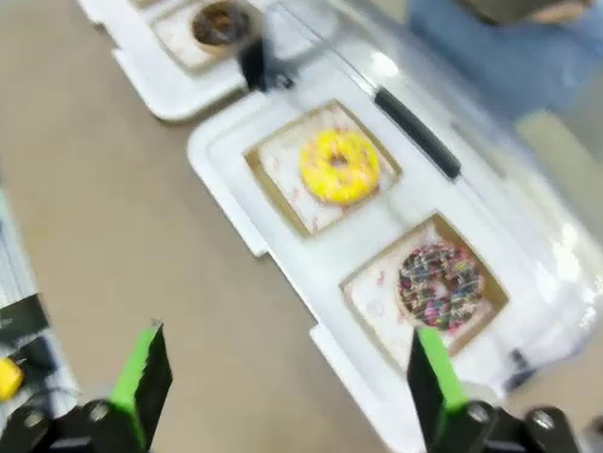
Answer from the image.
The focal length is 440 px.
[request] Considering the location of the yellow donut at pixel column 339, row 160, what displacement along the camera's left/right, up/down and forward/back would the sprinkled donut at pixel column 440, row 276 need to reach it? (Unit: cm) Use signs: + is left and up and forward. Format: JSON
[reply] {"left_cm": 9.3, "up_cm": 12.4, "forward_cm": 7.5}
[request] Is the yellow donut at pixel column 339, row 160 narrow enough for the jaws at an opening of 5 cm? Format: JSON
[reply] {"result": false}
